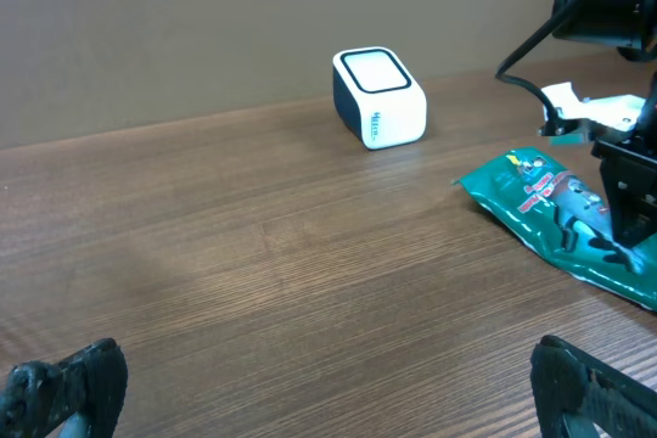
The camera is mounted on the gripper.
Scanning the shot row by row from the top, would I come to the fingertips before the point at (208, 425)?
Yes.
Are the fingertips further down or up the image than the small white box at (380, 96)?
In the image, the fingertips appear further down.
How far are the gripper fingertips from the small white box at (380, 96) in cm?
Estimated at 41.2 cm.
